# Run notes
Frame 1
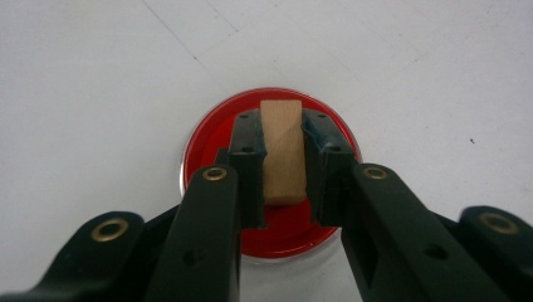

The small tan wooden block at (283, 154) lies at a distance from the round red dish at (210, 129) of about 4 centimeters.
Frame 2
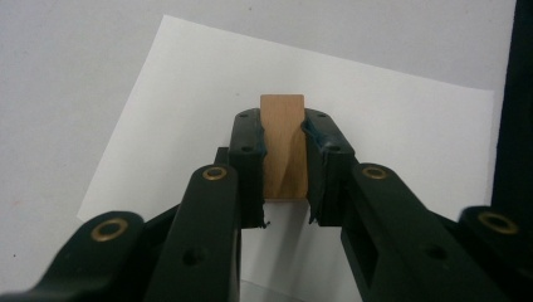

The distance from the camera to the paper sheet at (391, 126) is 11 centimeters.
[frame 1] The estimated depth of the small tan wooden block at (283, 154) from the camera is 10 centimeters.
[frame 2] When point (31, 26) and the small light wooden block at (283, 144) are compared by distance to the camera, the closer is the small light wooden block at (283, 144).
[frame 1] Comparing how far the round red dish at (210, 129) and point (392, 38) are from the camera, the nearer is the round red dish at (210, 129).
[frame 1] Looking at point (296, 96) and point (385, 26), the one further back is point (385, 26).
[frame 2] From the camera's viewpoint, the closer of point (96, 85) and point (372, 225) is point (372, 225).
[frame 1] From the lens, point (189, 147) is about 12 centimeters away.
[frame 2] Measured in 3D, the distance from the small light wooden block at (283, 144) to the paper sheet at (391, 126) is 5 centimeters.
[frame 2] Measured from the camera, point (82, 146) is 12 centimeters away.
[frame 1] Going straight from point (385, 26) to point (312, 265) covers 14 centimeters.
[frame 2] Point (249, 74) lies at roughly 12 centimeters from the camera.
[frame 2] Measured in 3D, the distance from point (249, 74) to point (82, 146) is 8 centimeters.
